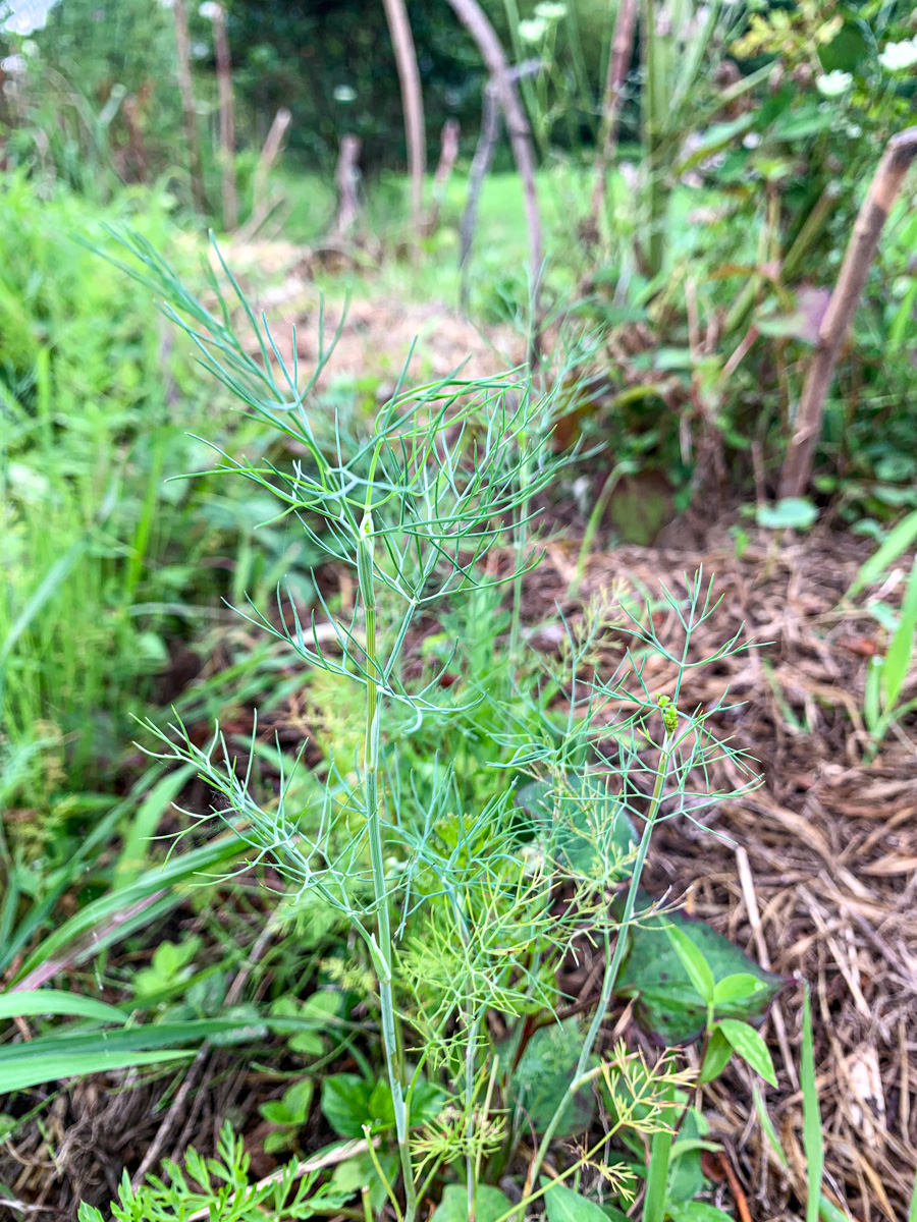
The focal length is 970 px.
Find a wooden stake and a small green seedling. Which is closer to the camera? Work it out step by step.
Wooden stake: pixel (442, 172), depth ≈ 263.2 cm
Small green seedling: pixel (723, 1026), depth ≈ 49.9 cm
Comparison: 49.9 < 263.2
Closer to the camera: small green seedling
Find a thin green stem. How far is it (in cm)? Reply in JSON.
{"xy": [615, 959], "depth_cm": 45.4}
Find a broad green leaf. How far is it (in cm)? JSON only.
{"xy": [673, 982], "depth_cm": 54.2}
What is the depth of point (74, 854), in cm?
73.8
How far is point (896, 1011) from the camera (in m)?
0.657
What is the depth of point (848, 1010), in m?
0.660
